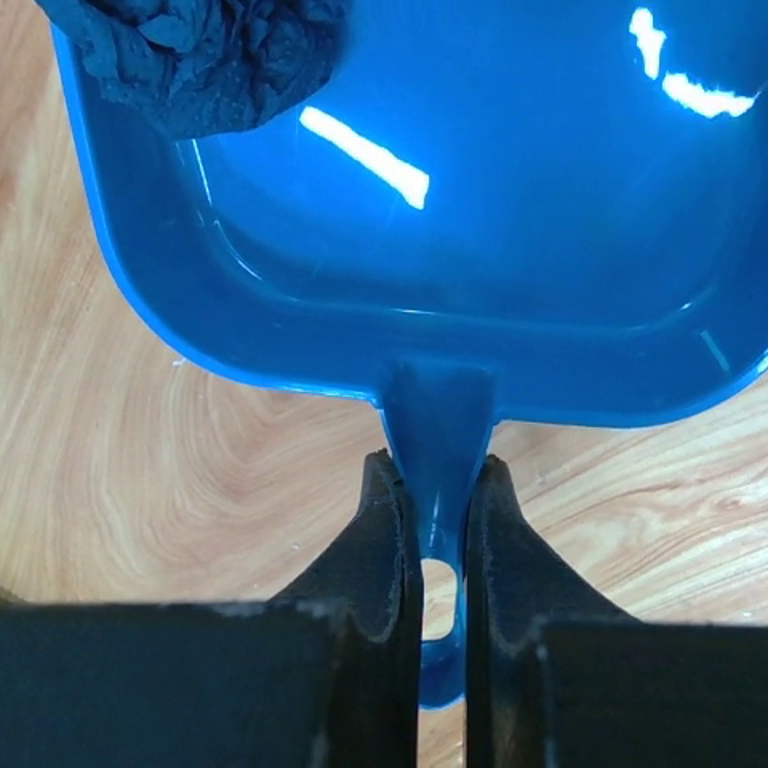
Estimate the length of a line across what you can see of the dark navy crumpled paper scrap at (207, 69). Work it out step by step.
True size ≈ 3.8 cm
Opposite edges: (85, 69), (335, 69)
Size in pixels = 335 - 85 = 250 px
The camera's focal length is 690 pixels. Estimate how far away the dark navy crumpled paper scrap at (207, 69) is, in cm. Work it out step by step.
Depth = focal length · true size / size in pixels = 690 · 3.8 / 250 = 10.5 cm
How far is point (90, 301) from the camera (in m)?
0.192
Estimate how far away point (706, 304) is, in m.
0.123
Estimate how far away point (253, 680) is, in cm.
3.1
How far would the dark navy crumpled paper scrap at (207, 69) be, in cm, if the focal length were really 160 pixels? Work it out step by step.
Depth = focal length · true size / size in pixels = 160 · 3.8 / 250 = 2.4 cm
